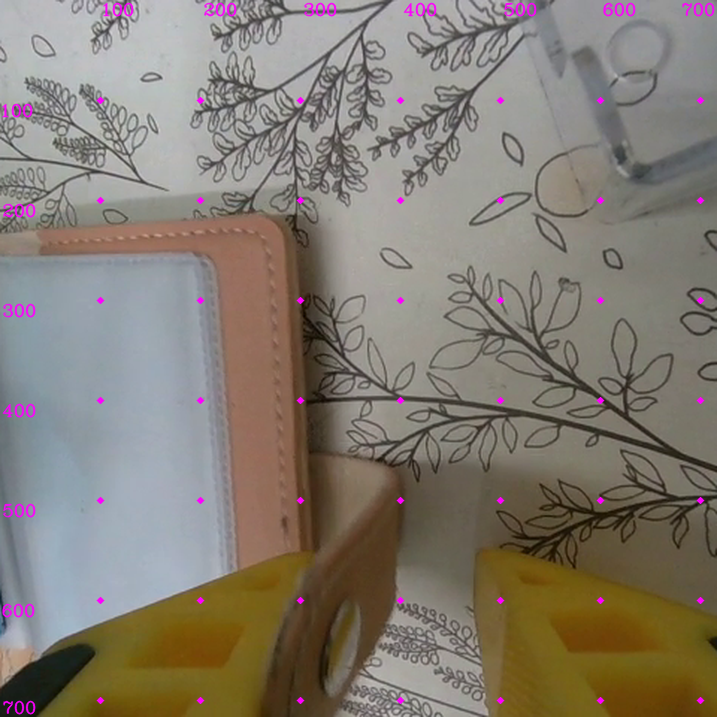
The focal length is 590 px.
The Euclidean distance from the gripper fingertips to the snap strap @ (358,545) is 0.6in.
